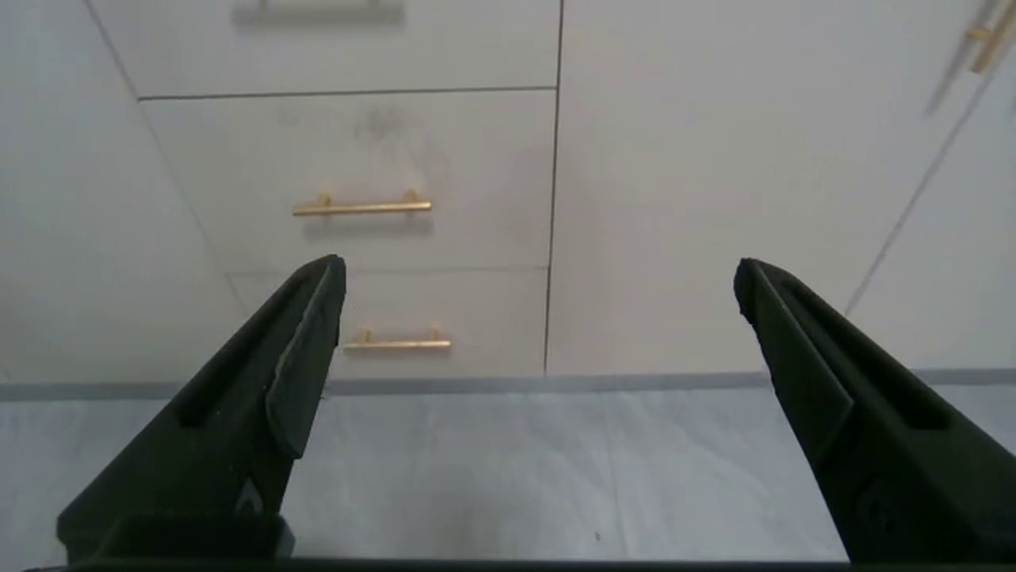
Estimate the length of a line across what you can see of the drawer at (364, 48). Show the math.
Actual size ≈ 41.1 cm
Edges: (115, 48), (556, 48)
Size in pixels = 556 - 115 = 441 px
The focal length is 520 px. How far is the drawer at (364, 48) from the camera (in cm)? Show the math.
Depth = focal length · actual size / size in pixels = 520 · 41.1 / 441 = 48.5 cm
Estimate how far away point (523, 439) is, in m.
0.85
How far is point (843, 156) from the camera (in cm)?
58.3
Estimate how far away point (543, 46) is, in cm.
49.4
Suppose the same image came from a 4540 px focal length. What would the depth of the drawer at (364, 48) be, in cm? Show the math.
Depth = focal length · actual size / size in pixels = 4540 · 41.1 / 441 = 423.1 cm
